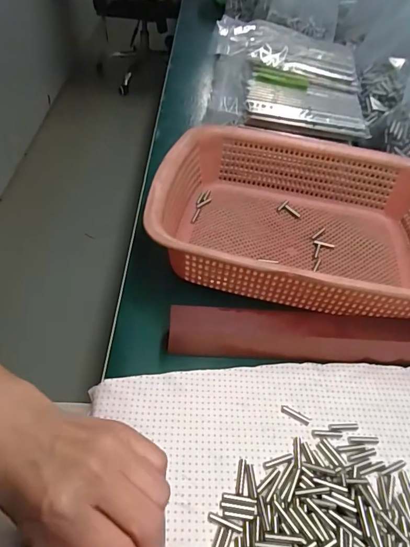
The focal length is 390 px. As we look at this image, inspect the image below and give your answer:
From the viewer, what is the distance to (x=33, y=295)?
153.0cm

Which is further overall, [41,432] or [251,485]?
[251,485]

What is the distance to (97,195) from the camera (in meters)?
1.723

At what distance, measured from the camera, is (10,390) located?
241mm

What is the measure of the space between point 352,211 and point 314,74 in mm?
180

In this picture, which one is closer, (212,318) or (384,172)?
(212,318)

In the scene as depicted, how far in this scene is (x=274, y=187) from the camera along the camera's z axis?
494 mm

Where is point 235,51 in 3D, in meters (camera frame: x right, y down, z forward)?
(0.038, -0.275, 0.483)

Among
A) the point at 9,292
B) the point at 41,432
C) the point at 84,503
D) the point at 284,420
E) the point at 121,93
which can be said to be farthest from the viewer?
the point at 121,93

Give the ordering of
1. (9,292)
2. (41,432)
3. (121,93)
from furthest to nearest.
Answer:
(121,93), (9,292), (41,432)

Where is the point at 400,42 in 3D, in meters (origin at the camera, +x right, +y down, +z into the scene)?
(0.288, -0.340, 0.575)

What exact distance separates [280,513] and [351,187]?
14.33 inches

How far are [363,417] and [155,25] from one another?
7.237 ft

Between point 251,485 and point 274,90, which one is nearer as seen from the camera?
point 251,485

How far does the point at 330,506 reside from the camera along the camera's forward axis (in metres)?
0.258

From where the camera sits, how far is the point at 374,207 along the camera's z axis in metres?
0.478

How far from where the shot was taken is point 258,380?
1.076ft

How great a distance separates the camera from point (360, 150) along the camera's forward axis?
1.489 ft

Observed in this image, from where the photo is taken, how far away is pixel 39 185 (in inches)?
67.63

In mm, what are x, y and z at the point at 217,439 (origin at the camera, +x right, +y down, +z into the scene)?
(10, 125, 295)

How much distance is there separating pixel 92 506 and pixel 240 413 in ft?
0.489

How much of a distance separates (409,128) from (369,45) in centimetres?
20.2

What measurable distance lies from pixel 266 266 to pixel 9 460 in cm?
21.3
